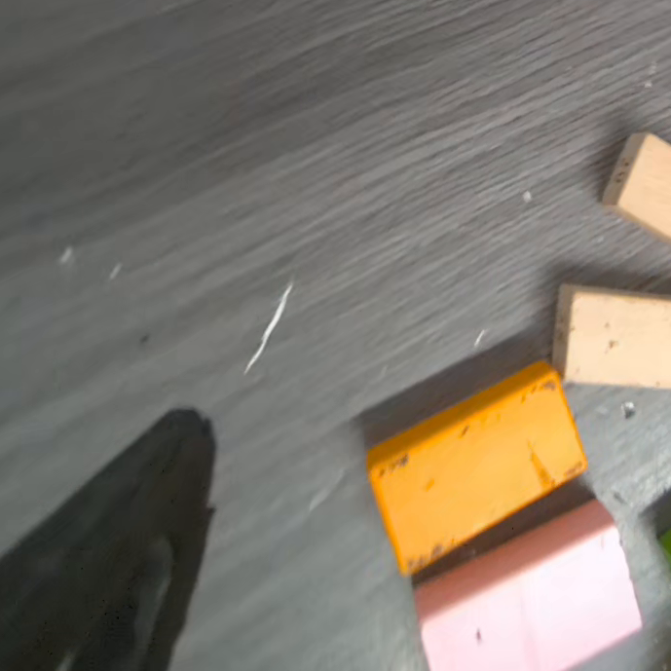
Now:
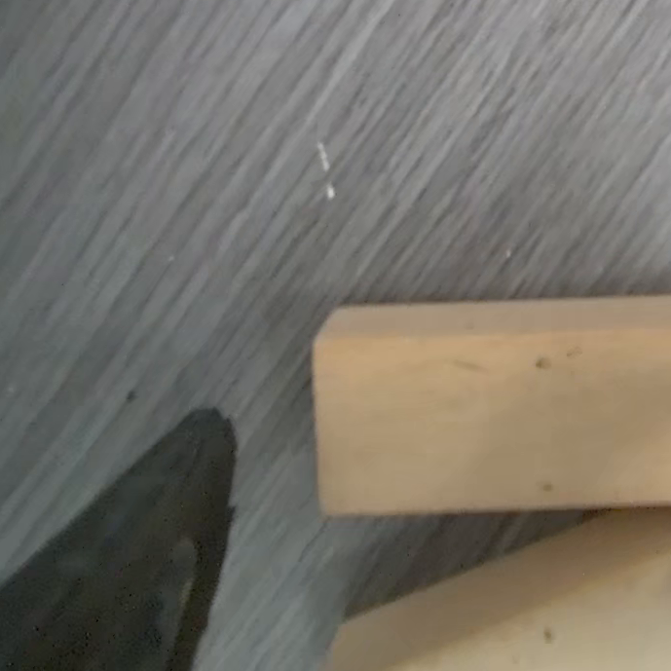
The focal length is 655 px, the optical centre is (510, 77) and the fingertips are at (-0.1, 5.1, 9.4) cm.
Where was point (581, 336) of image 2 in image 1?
out of view
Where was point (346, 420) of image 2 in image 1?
[646, 171]
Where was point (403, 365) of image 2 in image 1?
out of view
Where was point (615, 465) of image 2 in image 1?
out of view
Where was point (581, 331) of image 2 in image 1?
out of view
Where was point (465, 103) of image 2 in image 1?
out of view
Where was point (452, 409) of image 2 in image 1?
out of view
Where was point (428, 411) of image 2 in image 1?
out of view
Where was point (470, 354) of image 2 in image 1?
out of view
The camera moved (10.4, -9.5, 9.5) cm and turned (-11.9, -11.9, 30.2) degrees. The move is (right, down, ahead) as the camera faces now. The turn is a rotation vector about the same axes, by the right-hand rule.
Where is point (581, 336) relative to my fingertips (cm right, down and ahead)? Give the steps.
In image 1: out of view, so can't triangulate
Depth ≈ 9.6 cm
Right of the camera ≈ 1.0 cm
Down from the camera ≈ 3.5 cm
Offset = (right, down, depth) - fingertips = (1.0, 3.5, 9.6) - (-0.1, 5.1, 9.4) = (1.1, -1.6, 0.2) cm
Would closing now pinch that exact spot? maybe
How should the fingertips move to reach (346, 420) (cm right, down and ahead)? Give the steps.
In image 1: (646, 171)
Lens distortion: small
With the camera's turn undone = (646, 171) rotated by (11.9, 11.9, -30.2) degrees = (787, -83)
Parallax in y = -83 - 420 = -503 px
Pixels from centre = -83 - 77 = -160 px
Depth = (focal length * move down - pixels from centre * move ahead) / parallax = (655 * (-9.5) - (-160) * 9.5) / (-503) = (-6222.5 - (-1520)) / (-503) = -4702.5 / (-503) = 9.3 cm
Right of the camera ≈ -2.4 cm
Down from the camera ≈ 4.6 cm
Offset = (right, down, depth) - fingertips = (-2.4, 4.6, 9.3) - (-0.1, 5.1, 9.4) = (-2.3, -0.5, -0.1) cm
Would closing now pinch that exact spot? maybe
